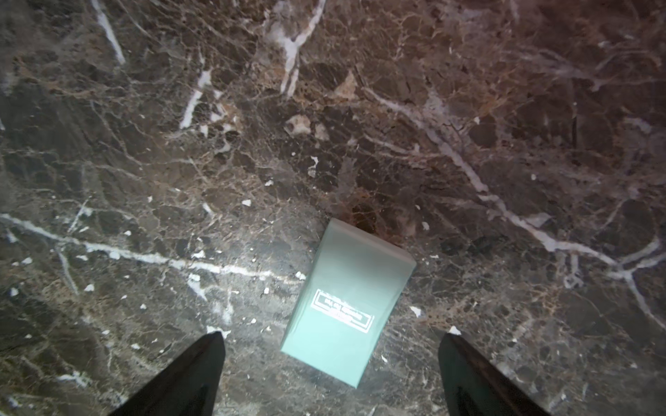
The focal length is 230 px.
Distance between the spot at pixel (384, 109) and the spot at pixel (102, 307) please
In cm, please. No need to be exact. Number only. 25
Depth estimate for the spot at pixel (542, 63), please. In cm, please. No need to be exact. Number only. 13
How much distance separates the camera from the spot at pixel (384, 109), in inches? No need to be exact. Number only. 6
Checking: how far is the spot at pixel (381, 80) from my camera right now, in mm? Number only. 138
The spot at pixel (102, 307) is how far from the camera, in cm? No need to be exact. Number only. 18
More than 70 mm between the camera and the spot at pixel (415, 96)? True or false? True.
